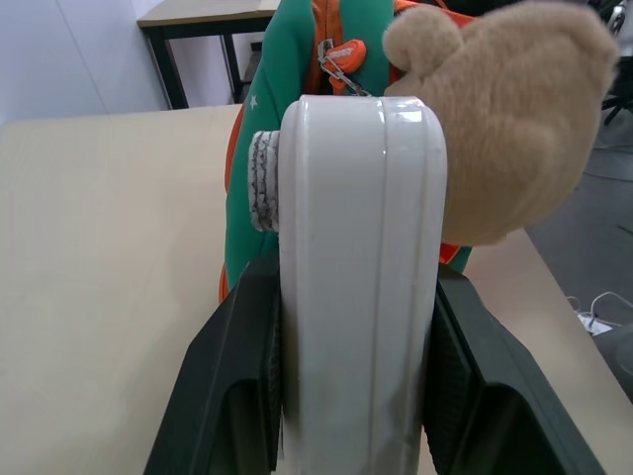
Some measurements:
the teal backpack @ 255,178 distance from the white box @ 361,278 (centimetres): 2.8
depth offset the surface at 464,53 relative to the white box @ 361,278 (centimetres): 4.7
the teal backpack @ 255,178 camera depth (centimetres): 7.4
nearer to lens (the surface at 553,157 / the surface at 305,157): surface at 305,157
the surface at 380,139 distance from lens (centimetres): 6.4
